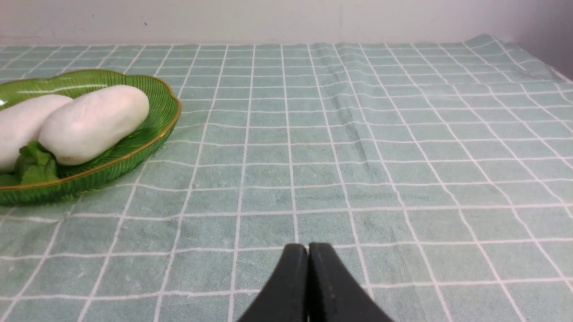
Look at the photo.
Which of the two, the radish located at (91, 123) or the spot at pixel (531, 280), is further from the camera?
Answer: The radish located at (91, 123).
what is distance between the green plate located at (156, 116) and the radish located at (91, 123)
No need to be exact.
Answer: 9 centimeters.
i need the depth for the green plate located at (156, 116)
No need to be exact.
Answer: 47 centimeters.
